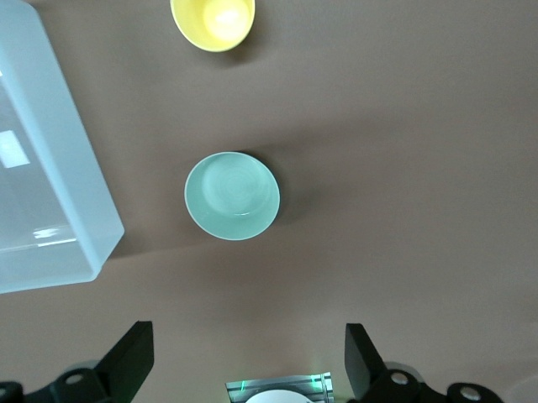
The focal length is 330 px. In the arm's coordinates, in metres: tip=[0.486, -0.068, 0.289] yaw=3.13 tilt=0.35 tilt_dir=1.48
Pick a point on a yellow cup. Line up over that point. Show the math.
Yellow cup: at (212, 22)
Going straight down, the gripper lands at: (269, 158)
Gap right in the image ≈ -0.061 m
Gap up in the image ≈ 0.161 m
Image right, in the arm's axes = (cos(yaw), sin(yaw)) = (cos(3.13), sin(3.13)) = (-1.000, 0.012)
Image up, in the arm's axes = (-sin(yaw), cos(yaw)) = (-0.012, -1.000)
Move = gap right × image right + gap up × image up = -0.061 × (-1.000, 0.012) + 0.161 × (-0.012, -1.000) = (0.059, -0.162) m
New position = tip + move = (0.486, -0.068) + (0.059, -0.162) = (0.545, -0.230) m
Length of the move = √(0.059² + (-0.162)²) = 0.172 m
Lined up before moving (within 0.02 m)? 0.172 ≥ 0.02, so no
